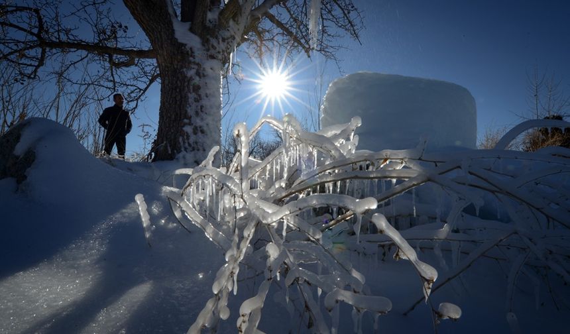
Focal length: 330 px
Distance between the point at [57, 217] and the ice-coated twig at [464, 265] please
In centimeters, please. About 274.0 cm.
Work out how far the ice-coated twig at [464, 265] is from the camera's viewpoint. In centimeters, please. About 194.1 cm.
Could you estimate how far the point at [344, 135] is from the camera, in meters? About 2.597 m.
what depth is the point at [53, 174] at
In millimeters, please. About 2571 mm.
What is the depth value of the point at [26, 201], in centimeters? About 243.7 cm.
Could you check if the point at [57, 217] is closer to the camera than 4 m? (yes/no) Yes.
